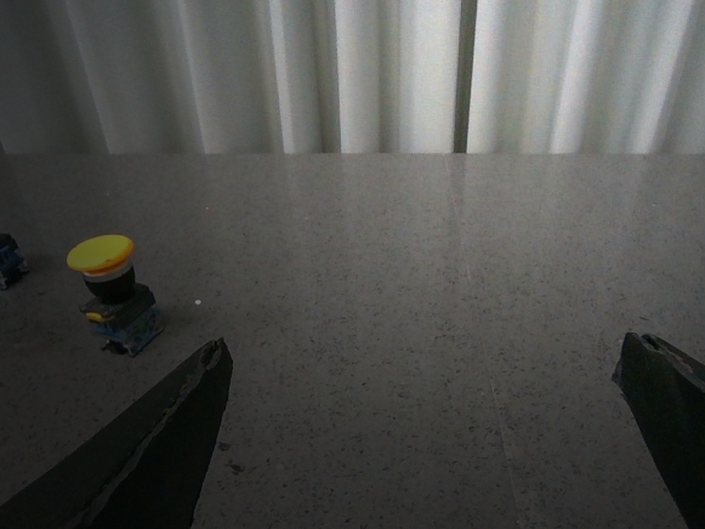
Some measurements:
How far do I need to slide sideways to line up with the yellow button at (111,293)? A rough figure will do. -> Left: 18 cm
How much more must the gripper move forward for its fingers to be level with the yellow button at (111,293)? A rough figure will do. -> Around 17 cm
